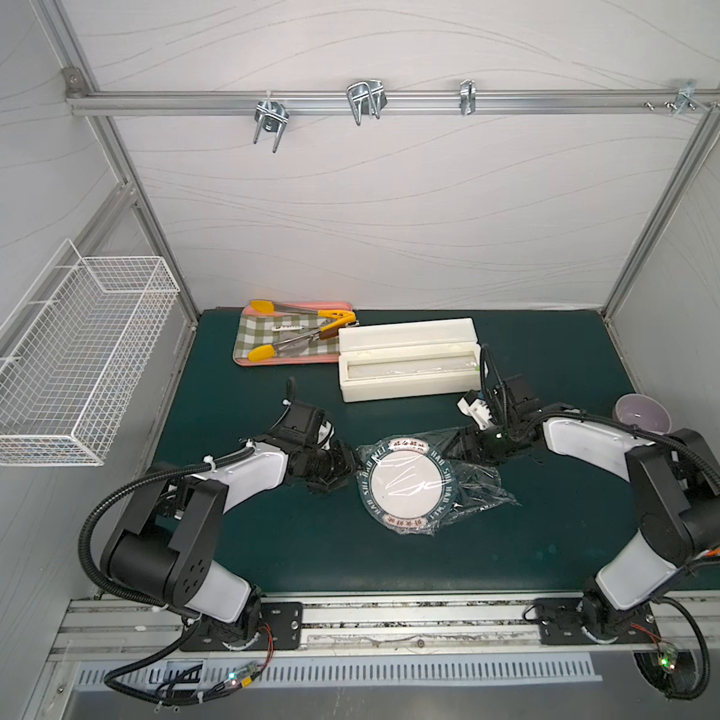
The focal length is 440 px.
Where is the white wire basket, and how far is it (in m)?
(49, 387), 0.680 m
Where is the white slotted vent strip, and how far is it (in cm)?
(458, 668), 70.6 cm
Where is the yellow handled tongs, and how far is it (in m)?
(329, 323), 1.164 m
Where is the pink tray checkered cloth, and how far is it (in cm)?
(290, 335), 116.3 cm
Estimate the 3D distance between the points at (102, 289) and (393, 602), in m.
0.78
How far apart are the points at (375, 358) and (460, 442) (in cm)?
30.1
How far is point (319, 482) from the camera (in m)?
0.79
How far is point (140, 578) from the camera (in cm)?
43.6
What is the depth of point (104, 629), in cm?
74.3
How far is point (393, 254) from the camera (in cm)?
113.8
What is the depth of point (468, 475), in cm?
92.4
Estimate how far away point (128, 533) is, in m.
0.46
